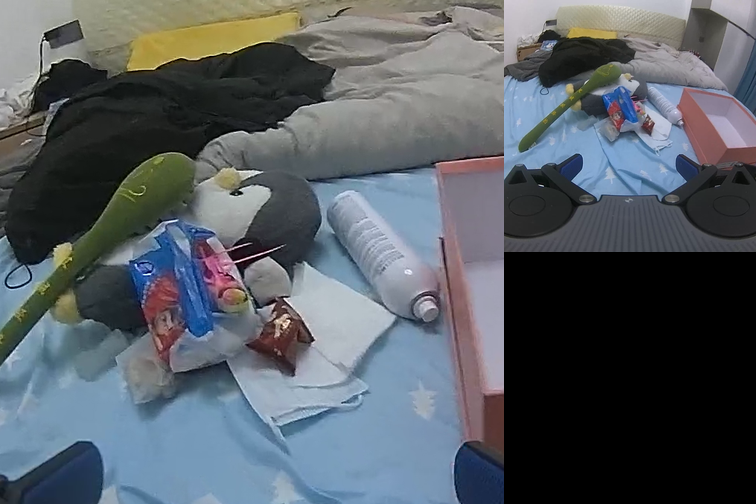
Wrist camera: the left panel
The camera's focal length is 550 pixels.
How wide must the gripper open to fit around the white spray bottle @ <380, 255>?
a: 27 millimeters b: 55 millimeters c: 112 millimeters d: 227 millimeters
b
Could you estimate how far the long green plush @ <92, 242> is from the camera?
a: 3159 millimeters b: 1001 millimeters c: 1778 millimeters d: 563 millimeters
d
